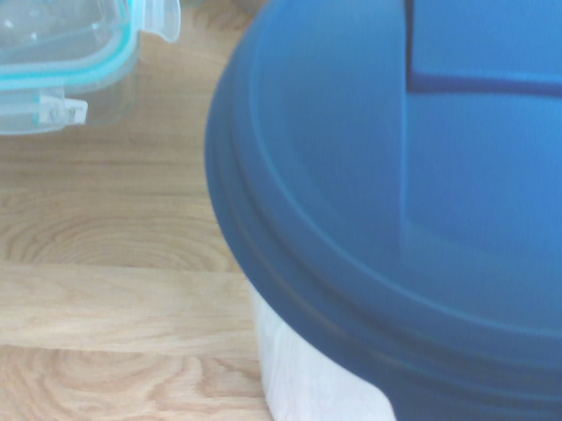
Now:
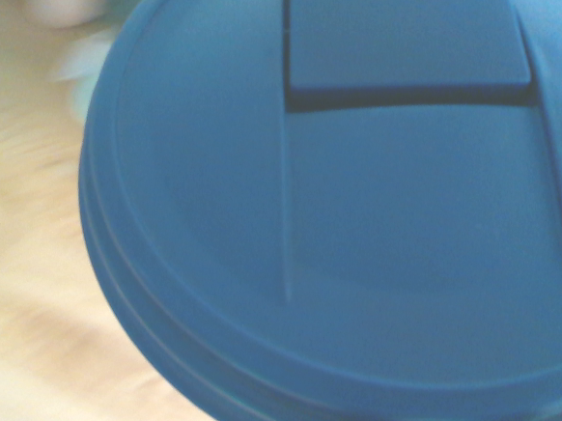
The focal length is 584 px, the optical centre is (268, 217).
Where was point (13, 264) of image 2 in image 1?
out of view
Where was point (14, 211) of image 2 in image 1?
out of view
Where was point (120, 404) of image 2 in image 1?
out of view
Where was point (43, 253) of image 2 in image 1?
out of view
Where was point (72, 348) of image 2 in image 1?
out of view
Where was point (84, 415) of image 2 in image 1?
out of view
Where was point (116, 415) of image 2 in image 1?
out of view
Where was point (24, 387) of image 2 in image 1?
out of view
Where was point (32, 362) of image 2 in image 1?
out of view
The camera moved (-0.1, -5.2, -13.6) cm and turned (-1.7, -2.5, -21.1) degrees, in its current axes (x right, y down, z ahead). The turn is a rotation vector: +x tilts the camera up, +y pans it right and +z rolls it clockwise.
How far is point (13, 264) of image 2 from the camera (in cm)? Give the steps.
Match in image 1: out of view, so can't triangulate
Depth by eye ≈ 46.1 cm
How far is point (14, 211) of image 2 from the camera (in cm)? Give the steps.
Match in image 1: out of view, so can't triangulate
Depth by eye ≈ 47.9 cm
